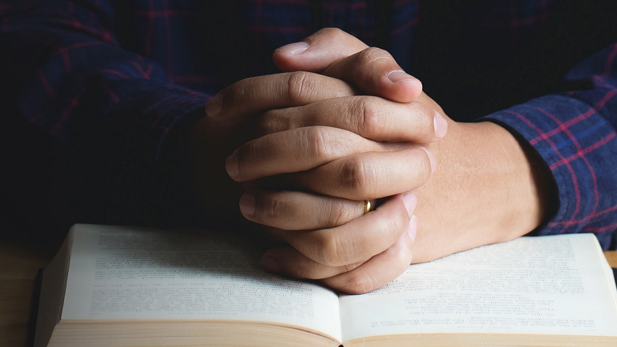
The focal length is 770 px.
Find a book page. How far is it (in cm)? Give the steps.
Pixel: (185, 281)
Edges: (70, 267), (336, 301)
Apparent span = √((336 - 70)² + (301 - 267)²) = 268 px
Real span ≈ 13.5 cm
Distance = focal length · real span / apparent span = 770 · 13.5 / 268 = 38.8 cm
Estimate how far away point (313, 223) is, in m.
0.387
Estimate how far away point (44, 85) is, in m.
0.491
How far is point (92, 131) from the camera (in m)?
0.482
